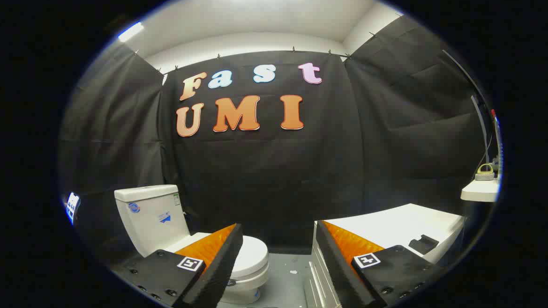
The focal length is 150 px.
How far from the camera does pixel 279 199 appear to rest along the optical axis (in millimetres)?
1134

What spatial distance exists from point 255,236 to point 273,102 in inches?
51.91

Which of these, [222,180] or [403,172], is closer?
[403,172]

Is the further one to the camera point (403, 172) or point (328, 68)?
point (328, 68)

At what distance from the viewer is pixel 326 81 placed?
1.159 meters

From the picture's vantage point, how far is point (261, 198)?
115.3cm

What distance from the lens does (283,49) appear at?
1.257 meters

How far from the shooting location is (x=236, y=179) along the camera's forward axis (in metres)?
1.192

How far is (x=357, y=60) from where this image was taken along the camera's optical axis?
1.012 metres

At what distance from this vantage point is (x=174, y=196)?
27.39 inches

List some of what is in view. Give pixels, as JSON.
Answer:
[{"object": "floor", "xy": [287, 282]}]

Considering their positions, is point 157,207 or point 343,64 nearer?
point 157,207

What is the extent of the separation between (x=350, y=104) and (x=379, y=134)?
0.374m

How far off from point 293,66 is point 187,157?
1.388 metres

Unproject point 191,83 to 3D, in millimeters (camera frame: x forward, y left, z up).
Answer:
(1361, 913, 916)

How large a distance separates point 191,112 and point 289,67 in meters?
1.068

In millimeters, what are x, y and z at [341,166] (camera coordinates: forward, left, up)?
(1079, -514, -106)

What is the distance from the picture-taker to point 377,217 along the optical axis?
462mm
